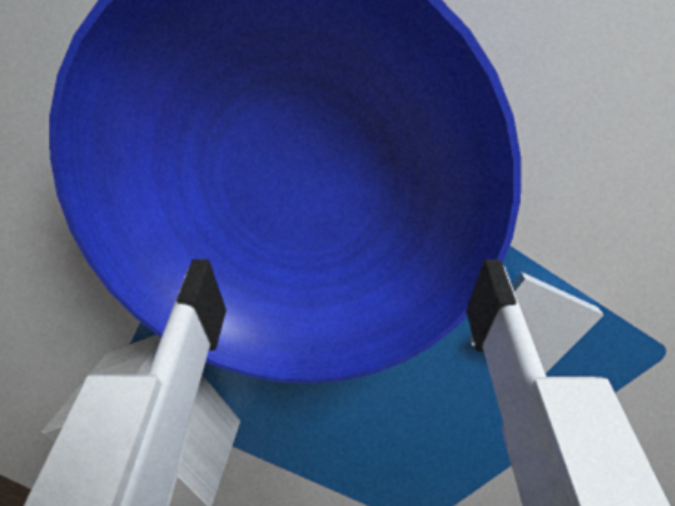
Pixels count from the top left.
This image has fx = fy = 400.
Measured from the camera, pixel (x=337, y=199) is 21.2 cm away.
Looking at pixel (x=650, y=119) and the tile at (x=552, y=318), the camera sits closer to pixel (x=650, y=119).
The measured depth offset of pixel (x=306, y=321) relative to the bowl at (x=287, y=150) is 3.2 cm.
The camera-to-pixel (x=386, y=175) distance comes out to 20.3 cm.
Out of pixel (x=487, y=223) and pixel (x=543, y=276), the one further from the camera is pixel (x=543, y=276).
